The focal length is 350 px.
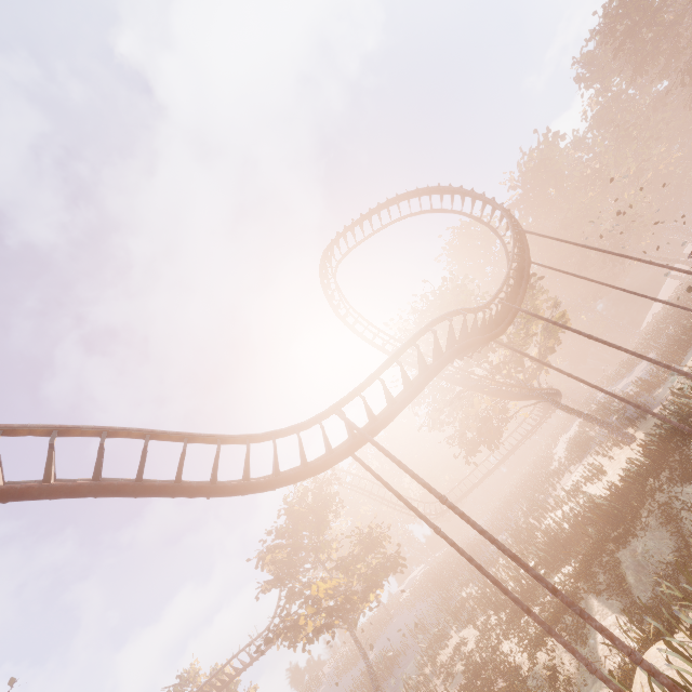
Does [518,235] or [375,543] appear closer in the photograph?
[518,235]

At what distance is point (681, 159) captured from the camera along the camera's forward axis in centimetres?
6750

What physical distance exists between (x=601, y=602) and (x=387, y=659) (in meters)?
27.6

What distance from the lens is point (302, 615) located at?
23.0 meters

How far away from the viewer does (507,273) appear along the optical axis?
18.4 metres

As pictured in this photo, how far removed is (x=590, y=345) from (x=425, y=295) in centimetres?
4881

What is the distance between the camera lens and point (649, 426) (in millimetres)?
23672

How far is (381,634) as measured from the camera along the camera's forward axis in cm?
4675

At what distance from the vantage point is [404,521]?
78.7 m

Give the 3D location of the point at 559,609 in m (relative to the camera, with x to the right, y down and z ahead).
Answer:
(9.57, 11.79, 15.50)

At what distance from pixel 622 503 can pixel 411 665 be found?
909 inches

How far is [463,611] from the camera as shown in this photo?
27.3 m

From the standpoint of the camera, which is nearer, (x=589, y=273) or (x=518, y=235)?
(x=518, y=235)

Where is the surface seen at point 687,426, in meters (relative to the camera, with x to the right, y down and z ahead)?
(14.10, 3.33, 14.30)

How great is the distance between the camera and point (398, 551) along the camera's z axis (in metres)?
25.5

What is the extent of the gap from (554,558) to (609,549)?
8762mm

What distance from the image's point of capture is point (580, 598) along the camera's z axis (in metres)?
14.0

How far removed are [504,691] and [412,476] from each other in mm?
12556

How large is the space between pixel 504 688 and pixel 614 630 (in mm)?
5298

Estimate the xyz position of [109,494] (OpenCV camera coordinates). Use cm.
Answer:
(-565, 356, 828)

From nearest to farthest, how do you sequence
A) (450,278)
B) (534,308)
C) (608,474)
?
(608,474) < (534,308) < (450,278)

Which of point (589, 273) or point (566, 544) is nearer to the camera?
point (566, 544)

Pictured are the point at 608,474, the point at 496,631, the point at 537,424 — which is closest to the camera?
the point at 496,631
